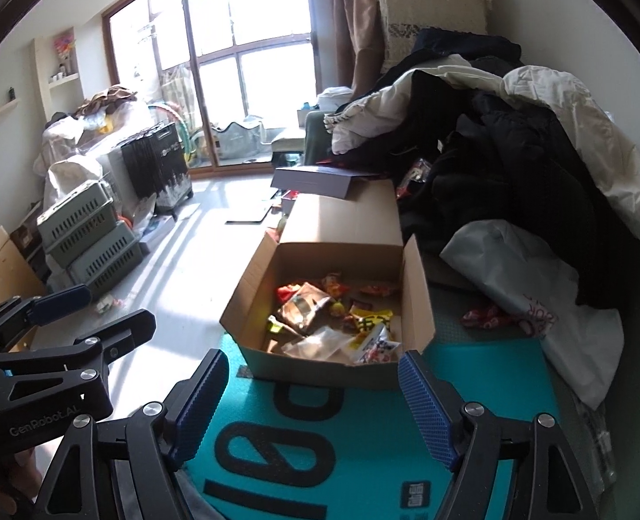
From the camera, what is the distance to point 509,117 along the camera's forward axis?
1.015 feet

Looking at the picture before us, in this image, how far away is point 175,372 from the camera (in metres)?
0.814

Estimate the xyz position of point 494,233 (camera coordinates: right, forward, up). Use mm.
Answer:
(282, 377, 48)

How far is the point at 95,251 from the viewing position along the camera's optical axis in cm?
105.8

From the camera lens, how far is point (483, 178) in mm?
366

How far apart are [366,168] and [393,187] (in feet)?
0.473

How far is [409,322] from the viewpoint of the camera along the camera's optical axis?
37.2cm

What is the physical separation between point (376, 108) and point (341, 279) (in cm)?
44.3

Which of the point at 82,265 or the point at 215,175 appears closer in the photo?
the point at 82,265

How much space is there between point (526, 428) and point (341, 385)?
31.9 cm

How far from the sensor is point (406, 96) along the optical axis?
1.754 feet

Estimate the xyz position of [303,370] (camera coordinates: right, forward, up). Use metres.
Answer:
(-0.021, 0.330, -0.141)

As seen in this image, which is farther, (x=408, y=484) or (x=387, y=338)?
(x=387, y=338)

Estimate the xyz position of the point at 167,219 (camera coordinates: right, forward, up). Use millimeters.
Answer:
(-984, 1559, 274)

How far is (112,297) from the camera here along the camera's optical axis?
1.107 meters

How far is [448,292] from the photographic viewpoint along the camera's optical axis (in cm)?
49.3

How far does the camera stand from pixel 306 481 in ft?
0.841

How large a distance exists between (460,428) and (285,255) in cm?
47.2

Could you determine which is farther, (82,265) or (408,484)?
(82,265)

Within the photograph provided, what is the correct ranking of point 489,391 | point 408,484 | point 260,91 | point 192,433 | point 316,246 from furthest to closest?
point 260,91
point 316,246
point 489,391
point 408,484
point 192,433

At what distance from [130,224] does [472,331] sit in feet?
5.614

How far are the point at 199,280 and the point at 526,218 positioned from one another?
123.9 cm

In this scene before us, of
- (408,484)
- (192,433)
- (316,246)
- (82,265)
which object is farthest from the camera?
(82,265)
